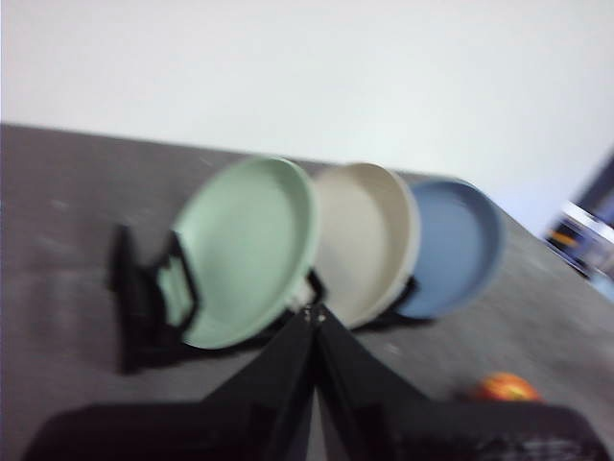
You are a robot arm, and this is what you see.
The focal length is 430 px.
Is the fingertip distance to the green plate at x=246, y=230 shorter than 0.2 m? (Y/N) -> N
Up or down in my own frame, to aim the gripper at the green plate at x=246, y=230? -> down
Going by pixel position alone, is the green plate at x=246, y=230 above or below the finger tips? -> above
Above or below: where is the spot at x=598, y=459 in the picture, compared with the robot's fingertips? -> below
